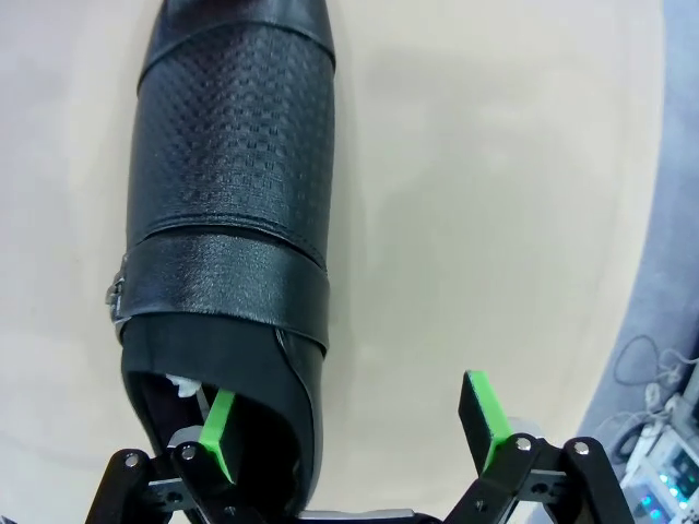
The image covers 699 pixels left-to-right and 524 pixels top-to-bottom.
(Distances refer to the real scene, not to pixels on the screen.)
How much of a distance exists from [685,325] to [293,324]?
6.276 ft

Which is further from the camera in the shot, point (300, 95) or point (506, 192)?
point (506, 192)

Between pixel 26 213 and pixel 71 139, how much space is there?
5.6 centimetres

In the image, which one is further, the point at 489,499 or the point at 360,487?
the point at 360,487

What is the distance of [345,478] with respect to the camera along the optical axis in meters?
0.24

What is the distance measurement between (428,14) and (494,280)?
0.14m

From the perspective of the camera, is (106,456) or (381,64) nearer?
(381,64)

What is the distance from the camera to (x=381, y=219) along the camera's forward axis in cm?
18.3

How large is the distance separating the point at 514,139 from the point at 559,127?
0.03m

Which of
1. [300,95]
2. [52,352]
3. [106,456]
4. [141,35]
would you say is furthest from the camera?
[106,456]

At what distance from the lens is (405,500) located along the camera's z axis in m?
0.25

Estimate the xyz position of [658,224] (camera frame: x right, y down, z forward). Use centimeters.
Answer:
(112.9, -17.0, 113.2)

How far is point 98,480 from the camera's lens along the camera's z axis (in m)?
0.25

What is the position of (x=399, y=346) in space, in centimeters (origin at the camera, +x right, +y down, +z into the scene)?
(2.6, 4.0, 20.7)

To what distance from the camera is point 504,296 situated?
0.655 ft

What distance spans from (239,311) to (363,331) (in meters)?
0.11

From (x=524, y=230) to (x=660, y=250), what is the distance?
145.8cm

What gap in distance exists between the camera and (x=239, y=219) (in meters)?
0.11

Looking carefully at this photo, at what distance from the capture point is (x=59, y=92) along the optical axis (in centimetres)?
15.1

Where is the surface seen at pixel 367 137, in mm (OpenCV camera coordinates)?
(8, -60, 170)

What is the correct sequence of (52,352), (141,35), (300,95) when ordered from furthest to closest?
(52,352), (141,35), (300,95)

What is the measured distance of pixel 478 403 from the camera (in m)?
0.11

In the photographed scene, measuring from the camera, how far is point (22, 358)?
20.4cm
